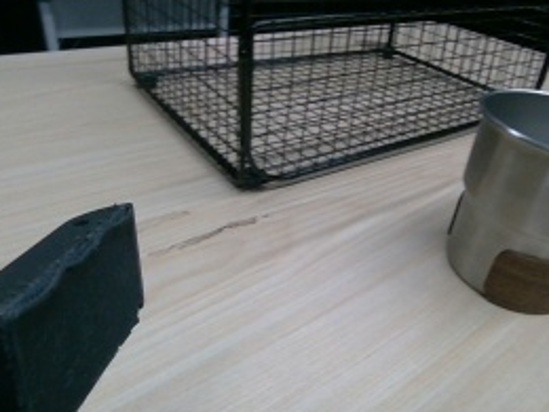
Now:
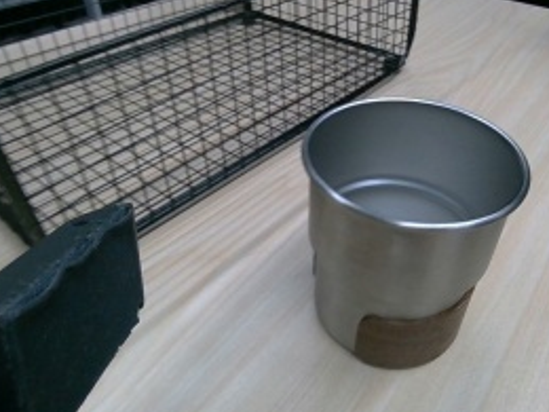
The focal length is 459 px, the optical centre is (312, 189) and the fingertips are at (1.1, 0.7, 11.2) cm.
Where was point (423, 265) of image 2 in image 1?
out of view
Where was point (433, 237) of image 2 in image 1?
out of view
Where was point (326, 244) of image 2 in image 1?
[486, 180]
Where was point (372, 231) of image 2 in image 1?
[534, 161]
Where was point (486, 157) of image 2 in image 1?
out of view
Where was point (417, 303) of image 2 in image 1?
out of view
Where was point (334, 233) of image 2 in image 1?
[499, 167]
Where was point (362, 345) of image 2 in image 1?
[492, 280]
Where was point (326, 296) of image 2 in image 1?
[467, 237]
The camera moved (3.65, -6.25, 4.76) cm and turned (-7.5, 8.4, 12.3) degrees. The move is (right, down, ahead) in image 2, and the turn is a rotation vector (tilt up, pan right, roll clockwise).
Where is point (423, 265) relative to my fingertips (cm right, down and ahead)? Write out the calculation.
Match in image 1: out of view, so can't triangulate
Depth ≈ 14.2 cm
Right of the camera = (x − centre x) × depth ÷ focal length = (423 − 312) × 14.2 ÷ 459 = 3.4 cm
Down from the camera = (y − centre y) × depth ÷ focal length = (265 − 189) × 14.2 ÷ 459 = 2.4 cm
From the fingertips = (right, down, depth) − fingertips = (3.4, 2.4, 14.2) − (1.1, 0.7, 11.2) = (2.3, 1.7, 3.0) cm
Between the fingers? no
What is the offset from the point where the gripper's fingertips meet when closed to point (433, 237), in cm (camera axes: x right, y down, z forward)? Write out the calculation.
Match in image 1: out of view, so can't triangulate
Depth ≈ 13.2 cm
Right of the camera = (x − centre x) × depth ÷ focal length = (433 − 312) × 13.2 ÷ 459 = 3.5 cm
Down from the camera = (y − centre y) × depth ÷ focal length = (237 − 189) × 13.2 ÷ 459 = 1.4 cm
From the fingertips = (right, down, depth) − fingertips = (3.5, 1.4, 13.2) − (1.1, 0.7, 11.2) = (2.4, 0.7, 2.0) cm
Between the fingers? no
